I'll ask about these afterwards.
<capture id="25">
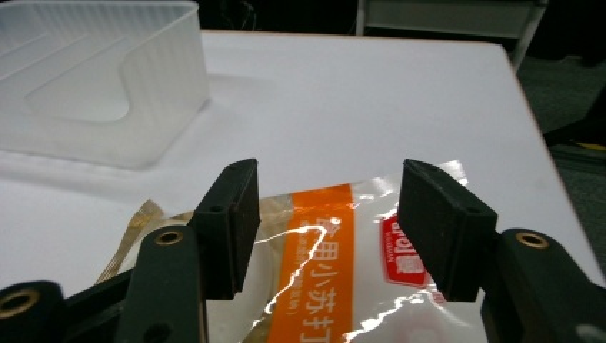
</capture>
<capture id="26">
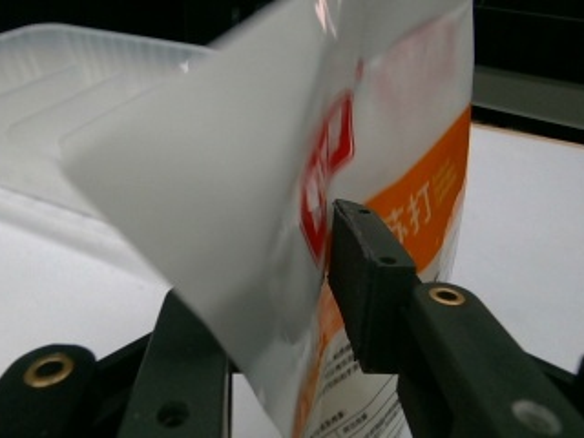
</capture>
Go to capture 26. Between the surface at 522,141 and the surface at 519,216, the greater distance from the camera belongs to the surface at 522,141.
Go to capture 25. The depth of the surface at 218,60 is 403 millimetres.
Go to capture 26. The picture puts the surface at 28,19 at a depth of 1129 millimetres.
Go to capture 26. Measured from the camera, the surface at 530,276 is 275 millimetres away.
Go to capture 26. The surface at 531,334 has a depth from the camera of 238 millimetres.
